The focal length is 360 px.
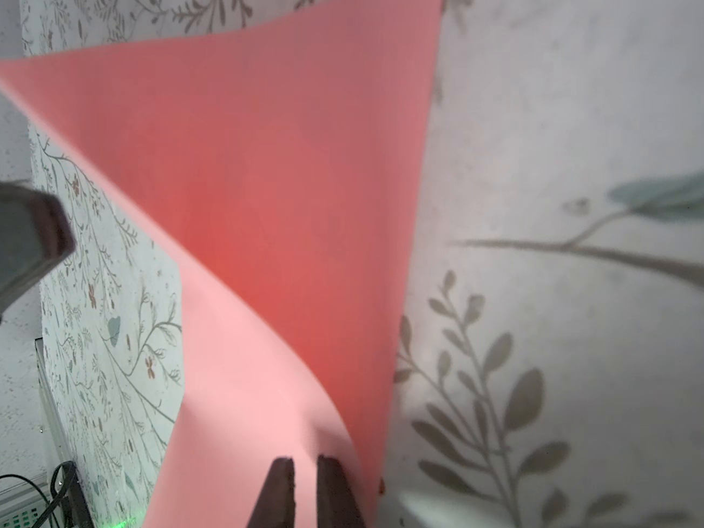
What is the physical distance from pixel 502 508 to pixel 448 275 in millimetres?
40

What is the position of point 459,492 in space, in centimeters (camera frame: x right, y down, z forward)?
(2.0, 4.2, 7.3)

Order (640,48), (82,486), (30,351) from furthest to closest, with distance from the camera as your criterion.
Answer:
1. (30,351)
2. (82,486)
3. (640,48)

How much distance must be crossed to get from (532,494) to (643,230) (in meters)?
0.04

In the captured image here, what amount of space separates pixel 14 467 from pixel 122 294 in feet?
2.09

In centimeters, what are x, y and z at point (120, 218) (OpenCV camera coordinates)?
(-12.7, -2.3, 18.5)

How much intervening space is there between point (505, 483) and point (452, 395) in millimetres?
16

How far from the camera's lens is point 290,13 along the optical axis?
0.290 feet

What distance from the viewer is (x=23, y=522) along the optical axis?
1.651 feet

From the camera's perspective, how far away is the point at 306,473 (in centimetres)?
10.0

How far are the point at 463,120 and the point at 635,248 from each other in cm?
3.1

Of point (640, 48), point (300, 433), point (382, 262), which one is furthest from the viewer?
point (300, 433)

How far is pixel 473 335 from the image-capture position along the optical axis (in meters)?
0.07

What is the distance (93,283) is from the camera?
23.8 centimetres

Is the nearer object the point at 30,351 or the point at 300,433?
the point at 300,433

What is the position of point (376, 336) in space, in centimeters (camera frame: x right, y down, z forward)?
(0.5, 1.5, 7.9)

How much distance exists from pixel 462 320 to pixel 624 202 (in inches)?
1.12

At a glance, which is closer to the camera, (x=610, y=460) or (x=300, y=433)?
(x=610, y=460)

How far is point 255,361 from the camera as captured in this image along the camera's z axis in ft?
0.36

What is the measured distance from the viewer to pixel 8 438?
1.696 feet

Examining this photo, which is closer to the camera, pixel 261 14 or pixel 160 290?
pixel 261 14

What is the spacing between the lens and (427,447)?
7.6 cm

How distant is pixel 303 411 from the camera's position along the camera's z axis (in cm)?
9.7
